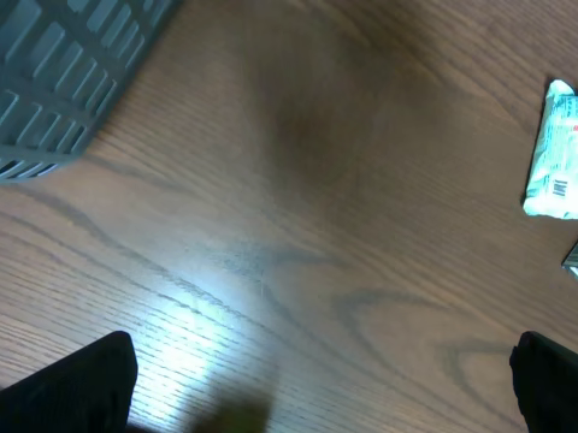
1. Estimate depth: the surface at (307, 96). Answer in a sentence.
It's about 33.5 cm away.
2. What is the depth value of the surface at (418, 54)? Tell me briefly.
34.0 cm, roughly.
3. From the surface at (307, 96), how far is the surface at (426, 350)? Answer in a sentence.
It comes to 25.0 cm.
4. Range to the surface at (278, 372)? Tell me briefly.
Depth: 33.7 cm.
